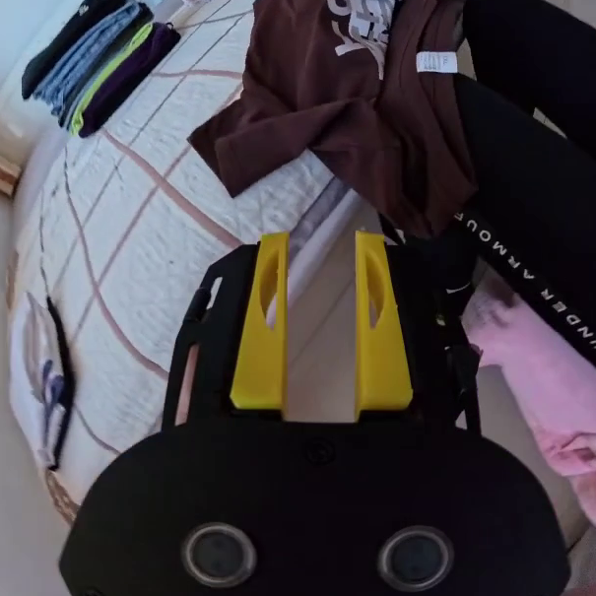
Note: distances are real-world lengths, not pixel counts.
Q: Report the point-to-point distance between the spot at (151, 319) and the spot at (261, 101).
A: 33 centimetres
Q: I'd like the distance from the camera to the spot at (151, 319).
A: 35 centimetres
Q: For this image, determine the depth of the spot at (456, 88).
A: 19 centimetres
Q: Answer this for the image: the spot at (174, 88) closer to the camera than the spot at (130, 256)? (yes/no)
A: no
